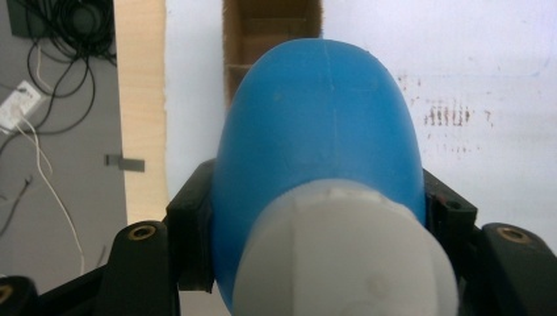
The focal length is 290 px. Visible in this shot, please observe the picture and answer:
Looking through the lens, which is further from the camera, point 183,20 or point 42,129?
point 42,129

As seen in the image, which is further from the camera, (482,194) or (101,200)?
(101,200)

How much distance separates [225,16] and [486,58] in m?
0.409

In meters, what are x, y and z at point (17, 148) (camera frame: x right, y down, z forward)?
(-1.073, -0.042, 1.163)

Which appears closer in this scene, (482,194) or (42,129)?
(482,194)

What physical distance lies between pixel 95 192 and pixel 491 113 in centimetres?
134.8

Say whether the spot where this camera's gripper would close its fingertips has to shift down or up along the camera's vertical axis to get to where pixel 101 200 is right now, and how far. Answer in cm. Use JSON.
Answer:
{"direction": "down", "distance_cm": 17.0}

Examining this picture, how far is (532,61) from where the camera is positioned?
441 mm

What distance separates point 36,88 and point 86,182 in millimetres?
412

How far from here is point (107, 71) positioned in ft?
3.654

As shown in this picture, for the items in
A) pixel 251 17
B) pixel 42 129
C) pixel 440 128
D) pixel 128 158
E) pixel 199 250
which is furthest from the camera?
pixel 42 129

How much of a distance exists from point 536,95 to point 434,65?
17.1 cm

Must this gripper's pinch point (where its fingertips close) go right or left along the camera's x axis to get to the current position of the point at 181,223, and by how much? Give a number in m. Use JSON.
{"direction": "left", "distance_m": 0.035}

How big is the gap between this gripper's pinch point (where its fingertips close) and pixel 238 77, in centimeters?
22.0

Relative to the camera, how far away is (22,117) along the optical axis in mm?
1141

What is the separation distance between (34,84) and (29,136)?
0.209 meters

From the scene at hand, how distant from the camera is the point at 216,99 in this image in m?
0.462

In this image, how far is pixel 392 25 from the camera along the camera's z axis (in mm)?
437

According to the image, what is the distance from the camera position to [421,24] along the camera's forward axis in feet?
1.430

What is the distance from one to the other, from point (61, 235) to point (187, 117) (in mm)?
1148

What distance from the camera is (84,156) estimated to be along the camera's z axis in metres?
1.168

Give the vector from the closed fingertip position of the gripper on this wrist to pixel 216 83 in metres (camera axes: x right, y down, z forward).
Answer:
(-0.110, -0.127, 0.345)

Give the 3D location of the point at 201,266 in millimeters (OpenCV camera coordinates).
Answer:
(-21, 29, 76)

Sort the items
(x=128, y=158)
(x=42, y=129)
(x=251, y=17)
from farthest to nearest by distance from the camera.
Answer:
(x=42, y=129)
(x=128, y=158)
(x=251, y=17)

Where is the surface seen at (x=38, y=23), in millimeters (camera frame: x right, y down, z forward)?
(-899, -506, 1061)

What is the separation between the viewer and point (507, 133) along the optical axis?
1.495 feet

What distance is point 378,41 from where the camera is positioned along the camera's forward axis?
44.0 centimetres
